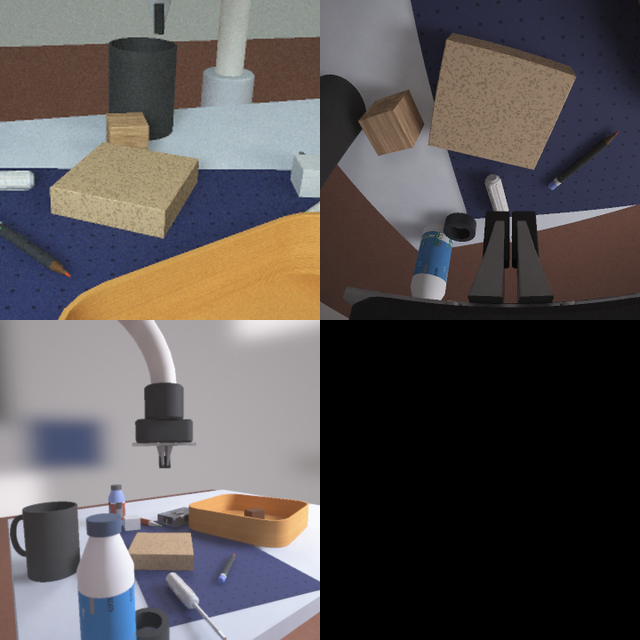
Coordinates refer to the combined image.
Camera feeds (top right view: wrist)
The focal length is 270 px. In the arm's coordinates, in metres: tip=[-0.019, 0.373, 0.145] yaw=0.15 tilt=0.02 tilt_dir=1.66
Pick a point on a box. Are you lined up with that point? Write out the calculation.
Box: at (497, 100)
Going straight down, the gripper lands at: (510, 88)
Offset right in the picture ≈ -0.012 m
Offset up in the picture ≈ -0.012 m
Picture right, in the arm's axes = (cos(yaw), sin(yaw)) = (cos(0.15), sin(0.15)) = (0.989, 0.149)
Picture up, in the arm's axes = (-sin(yaw), cos(yaw)) = (-0.149, 0.989)
Move = offset right × picture right + offset up × picture up = -0.012 × (0.989, 0.149) + (-0.012) × (-0.149, 0.989) = (-0.010, -0.014) m
Goal = tip + move = (-0.019, 0.373) + (-0.010, -0.014) = (-0.029, 0.359) m
Distance to move = √((-0.010)² + (-0.014)²) = 0.017 m
Lined up (within 0.02 m)? 0.017 < 0.02, so yes
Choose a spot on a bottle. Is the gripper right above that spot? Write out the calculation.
Bottle: at (432, 264)
Going straight down, the gripper lands at: (510, 88)
Offset right in the picture ≈ -0.109 m
Offset up in the picture ≈ -0.233 m
Picture right, in the arm's axes = (cos(yaw), sin(yaw)) = (cos(0.15), sin(0.15)) = (0.989, 0.149)
Picture up, in the arm's axes = (-sin(yaw), cos(yaw)) = (-0.149, 0.989)
Move = offset right × picture right + offset up × picture up = -0.109 × (0.989, 0.149) + (-0.233) × (-0.149, 0.989) = (-0.073, -0.247) m
Goal = tip + move = (-0.019, 0.373) + (-0.073, -0.247) = (-0.092, 0.126) m
Distance to move = √((-0.073)² + (-0.247)²) = 0.258 m
Lined up (within 0.02 m)? 0.258 ≥ 0.02, so no
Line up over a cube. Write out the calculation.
Cube: at (392, 123)
Going straight down, the gripper lands at: (510, 88)
Offset right in the picture ≈ -0.112 m
Offset up in the picture ≈ -0.025 m
Picture right, in the arm's axes = (cos(yaw), sin(yaw)) = (cos(0.15), sin(0.15)) = (0.989, 0.149)
Picture up, in the arm's axes = (-sin(yaw), cos(yaw)) = (-0.149, 0.989)
Move = offset right × picture right + offset up × picture up = -0.112 × (0.989, 0.149) + (-0.025) × (-0.149, 0.989) = (-0.107, -0.041) m
Goal = tip + move = (-0.019, 0.373) + (-0.107, -0.041) = (-0.126, 0.332) m
Distance to move = √((-0.107)² + (-0.041)²) = 0.115 m
Lined up already (within 0.02 m)? 0.115 ≥ 0.02, so no
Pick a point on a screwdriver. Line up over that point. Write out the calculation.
Screwdriver: at (496, 194)
Going straight down, the gripper lands at: (510, 88)
Offset right in the picture ≈ -0.018 m
Offset up in the picture ≈ -0.143 m
Picture right, in the arm's axes = (cos(yaw), sin(yaw)) = (cos(0.15), sin(0.15)) = (0.989, 0.149)
Picture up, in the arm's axes = (-sin(yaw), cos(yaw)) = (-0.149, 0.989)
Move = offset right × picture right + offset up × picture up = -0.018 × (0.989, 0.149) + (-0.143) × (-0.149, 0.989) = (0.004, -0.144) m
Goal = tip + move = (-0.019, 0.373) + (0.004, -0.144) = (-0.015, 0.229) m
Distance to move = √(0.004² + (-0.144)²) = 0.144 m
Lined up already (within 0.02 m)? 0.144 ≥ 0.02, so no
